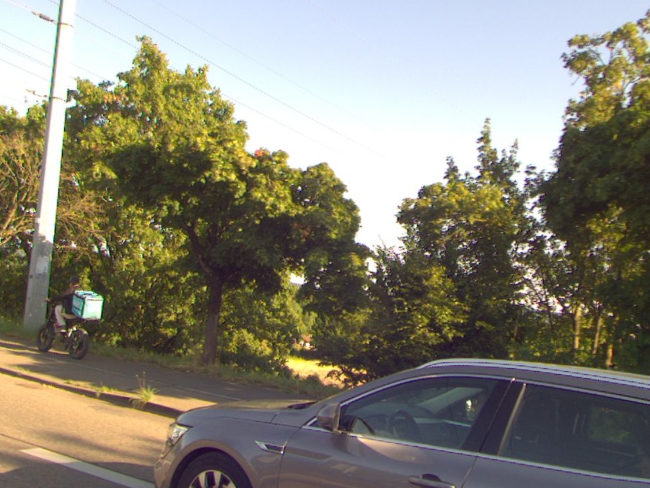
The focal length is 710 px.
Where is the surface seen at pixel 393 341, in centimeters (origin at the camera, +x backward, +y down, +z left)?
(-1883, 252, -183)

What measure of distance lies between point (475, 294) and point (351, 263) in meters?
7.06

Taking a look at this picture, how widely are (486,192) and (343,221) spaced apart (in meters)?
2.72

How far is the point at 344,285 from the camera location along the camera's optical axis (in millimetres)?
13920

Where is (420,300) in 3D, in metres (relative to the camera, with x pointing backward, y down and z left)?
(-17.65, 1.37, -2.40)

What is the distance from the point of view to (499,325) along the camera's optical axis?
16635 millimetres

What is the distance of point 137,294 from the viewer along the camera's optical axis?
2044cm

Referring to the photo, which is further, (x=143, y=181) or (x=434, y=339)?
(x=434, y=339)

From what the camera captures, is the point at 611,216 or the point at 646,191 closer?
the point at 646,191

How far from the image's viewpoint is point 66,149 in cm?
2110

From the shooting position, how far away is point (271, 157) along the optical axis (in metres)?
13.7

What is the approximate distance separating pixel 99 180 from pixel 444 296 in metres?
7.95

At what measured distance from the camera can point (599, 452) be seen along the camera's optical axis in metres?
3.19

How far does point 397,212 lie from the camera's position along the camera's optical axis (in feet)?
43.8

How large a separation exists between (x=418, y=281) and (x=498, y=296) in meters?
2.05

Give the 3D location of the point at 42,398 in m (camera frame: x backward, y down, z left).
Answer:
(-9.94, 2.09, 3.99)

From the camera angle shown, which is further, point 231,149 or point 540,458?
point 231,149

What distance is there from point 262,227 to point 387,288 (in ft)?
20.9

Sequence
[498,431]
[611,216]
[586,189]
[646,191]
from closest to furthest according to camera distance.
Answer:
[498,431], [646,191], [586,189], [611,216]

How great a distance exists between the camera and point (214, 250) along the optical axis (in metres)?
14.5

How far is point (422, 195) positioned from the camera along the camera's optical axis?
13.8m

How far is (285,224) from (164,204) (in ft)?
7.82

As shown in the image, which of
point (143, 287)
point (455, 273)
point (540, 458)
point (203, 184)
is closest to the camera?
point (540, 458)
